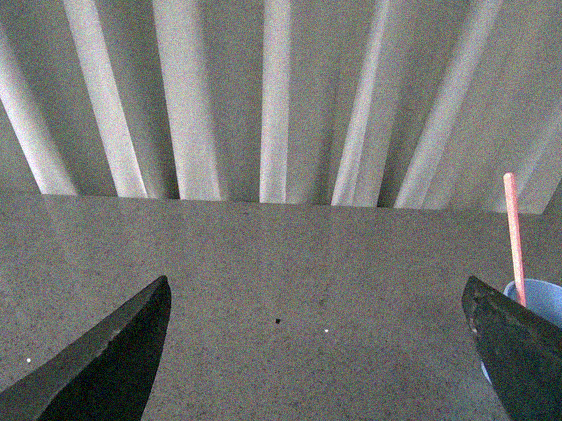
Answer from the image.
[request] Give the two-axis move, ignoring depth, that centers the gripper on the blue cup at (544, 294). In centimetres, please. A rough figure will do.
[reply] right: 25; down: 17
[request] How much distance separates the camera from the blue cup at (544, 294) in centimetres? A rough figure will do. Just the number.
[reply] 35
